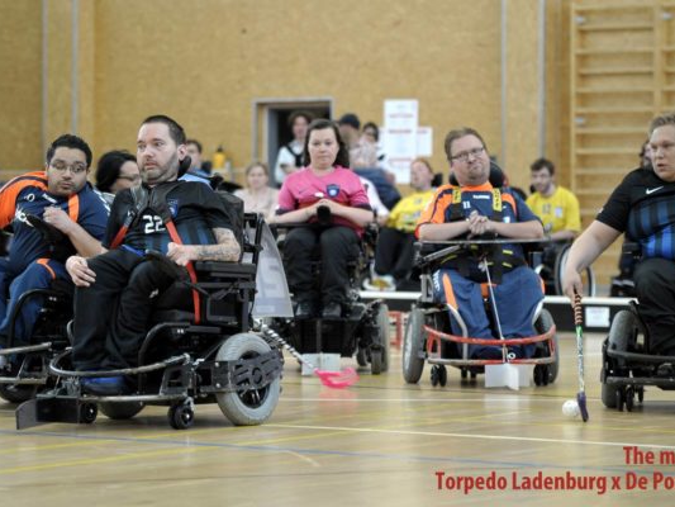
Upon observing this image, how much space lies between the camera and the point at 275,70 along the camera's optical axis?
29.6 meters

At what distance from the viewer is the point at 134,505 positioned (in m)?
5.85

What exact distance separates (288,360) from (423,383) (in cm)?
290

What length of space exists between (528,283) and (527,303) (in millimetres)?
128

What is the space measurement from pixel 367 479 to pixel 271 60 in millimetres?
23312

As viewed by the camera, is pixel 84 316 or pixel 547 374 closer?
pixel 84 316

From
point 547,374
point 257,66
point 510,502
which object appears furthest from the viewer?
point 257,66

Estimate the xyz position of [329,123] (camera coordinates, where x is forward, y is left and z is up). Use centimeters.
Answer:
(1330, 4, 73)

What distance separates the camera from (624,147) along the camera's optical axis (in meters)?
27.2

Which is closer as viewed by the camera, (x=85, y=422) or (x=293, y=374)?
(x=85, y=422)

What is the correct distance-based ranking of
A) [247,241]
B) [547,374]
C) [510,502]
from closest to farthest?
[510,502]
[247,241]
[547,374]

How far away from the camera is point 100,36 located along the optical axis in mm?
31034

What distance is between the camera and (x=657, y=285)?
951cm

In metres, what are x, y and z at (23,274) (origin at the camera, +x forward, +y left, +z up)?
(9.79, 1.30, -0.09)

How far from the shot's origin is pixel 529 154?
27.7 metres

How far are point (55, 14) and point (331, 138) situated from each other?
59.6ft

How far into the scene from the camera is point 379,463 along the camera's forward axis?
7.07 metres

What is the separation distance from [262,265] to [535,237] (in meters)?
1.87

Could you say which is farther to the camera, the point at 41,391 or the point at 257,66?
the point at 257,66

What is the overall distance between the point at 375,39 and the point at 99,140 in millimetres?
4379

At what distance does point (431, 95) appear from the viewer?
28544mm

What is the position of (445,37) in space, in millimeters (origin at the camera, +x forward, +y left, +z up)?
(28427, -1294, 2595)

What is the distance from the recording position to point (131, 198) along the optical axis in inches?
353
